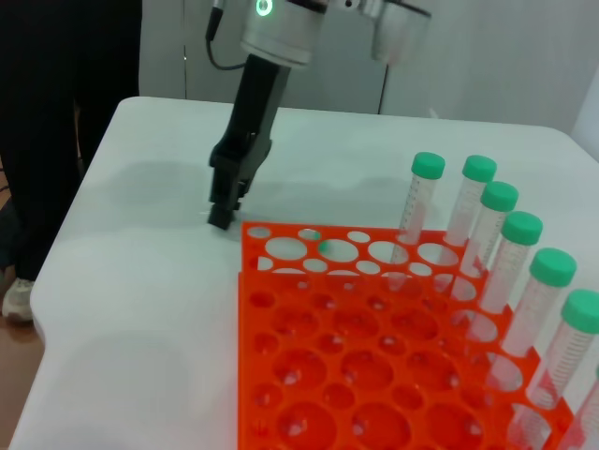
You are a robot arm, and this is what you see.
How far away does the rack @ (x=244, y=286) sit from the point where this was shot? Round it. roughly 35 cm
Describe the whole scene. A red-orange rack with round holes of different sizes sits on a white table, with clear, green-capped tubes standing along its far and right sides. A robot arm with a dark gripper reaches down to the table behind the rack. Part of a person in dark trousers and a light shoe is visible at the left edge.
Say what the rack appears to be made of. Red-orange plastic
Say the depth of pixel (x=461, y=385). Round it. roughly 31 cm
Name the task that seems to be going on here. A robot handling capped tubes in a rack
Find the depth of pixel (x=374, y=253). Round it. roughly 43 cm
